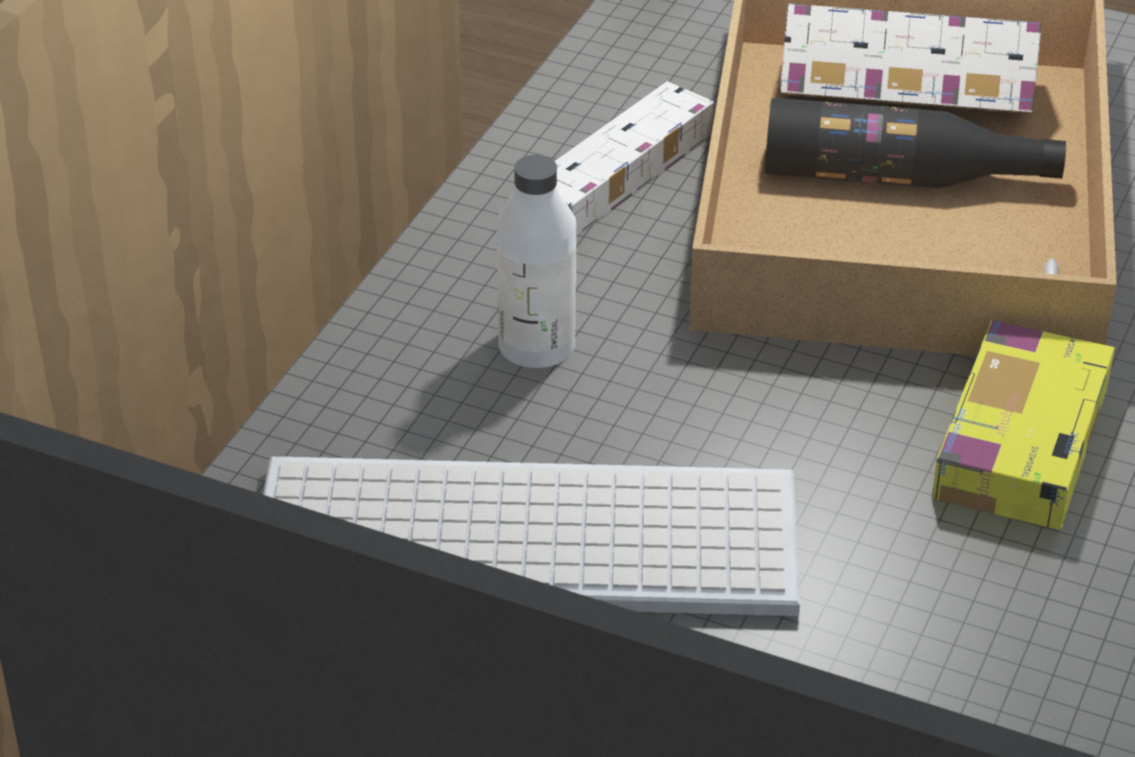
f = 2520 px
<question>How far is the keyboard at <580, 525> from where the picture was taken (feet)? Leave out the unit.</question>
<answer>5.5</answer>
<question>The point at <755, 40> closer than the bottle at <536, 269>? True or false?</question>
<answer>False</answer>
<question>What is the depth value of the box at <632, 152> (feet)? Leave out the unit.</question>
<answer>6.5</answer>
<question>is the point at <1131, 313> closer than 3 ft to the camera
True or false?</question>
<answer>False</answer>
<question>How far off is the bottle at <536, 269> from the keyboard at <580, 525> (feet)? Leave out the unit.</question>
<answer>0.7</answer>
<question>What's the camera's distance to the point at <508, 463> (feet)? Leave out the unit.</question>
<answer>5.6</answer>
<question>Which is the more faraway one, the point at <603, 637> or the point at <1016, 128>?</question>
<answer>point at <1016, 128></answer>
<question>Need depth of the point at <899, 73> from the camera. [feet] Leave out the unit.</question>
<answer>6.6</answer>
